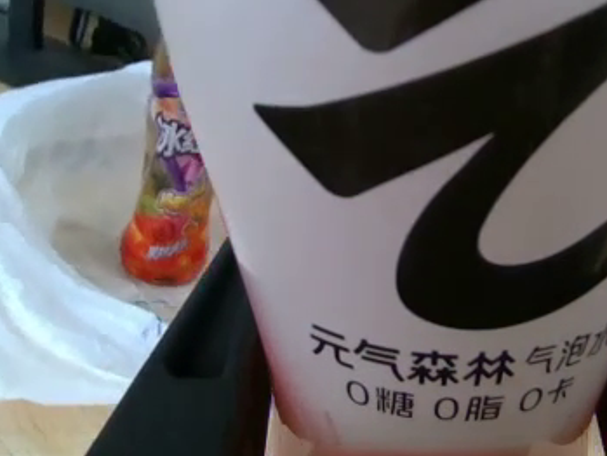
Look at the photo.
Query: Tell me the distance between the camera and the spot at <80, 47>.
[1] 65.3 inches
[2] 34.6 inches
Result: 2
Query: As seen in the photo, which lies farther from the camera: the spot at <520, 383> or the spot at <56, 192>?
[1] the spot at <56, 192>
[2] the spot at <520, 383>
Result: 1
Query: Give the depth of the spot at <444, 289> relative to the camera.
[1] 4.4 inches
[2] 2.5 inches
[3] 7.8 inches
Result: 2
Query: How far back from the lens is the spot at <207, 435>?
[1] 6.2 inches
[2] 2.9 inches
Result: 2
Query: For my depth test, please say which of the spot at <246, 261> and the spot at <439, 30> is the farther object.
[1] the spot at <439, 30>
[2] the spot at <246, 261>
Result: 2
